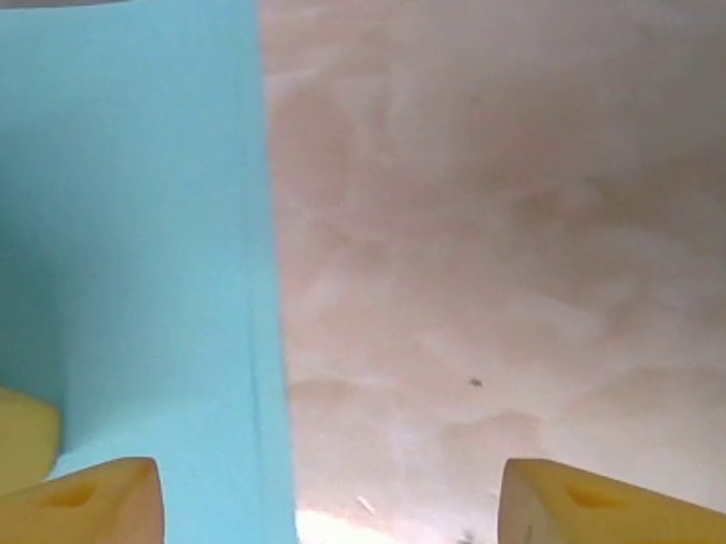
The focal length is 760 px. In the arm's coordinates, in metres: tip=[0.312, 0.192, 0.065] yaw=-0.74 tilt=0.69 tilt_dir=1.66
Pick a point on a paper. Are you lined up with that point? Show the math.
Paper: pixel (105, 248)
Where the gripper would land if lowered vertically: (485, 400)
Error right in the picture ≈ -0.096 m
Error up in the picture ≈ 0.026 m
Picture right, in the arm's axes = (cos(yaw), sin(yaw)) = (cos(-0.74), sin(-0.74)) = (0.738, -0.674)
Picture up, in the arm's axes = (-sin(yaw), cos(yaw)) = (0.674, 0.738)
Move = error right × picture right + error up × picture up = -0.096 × (0.738, -0.674) + 0.026 × (0.674, 0.738) = (-0.053, 0.084) m
Goal = tip + move = (0.312, 0.192) + (-0.053, 0.084) = (0.259, 0.276) m
Length of the move = √((-0.053)² + 0.084²) = 0.099 m
Lined up (within 0.02 m)? 0.099 ≥ 0.02, so no
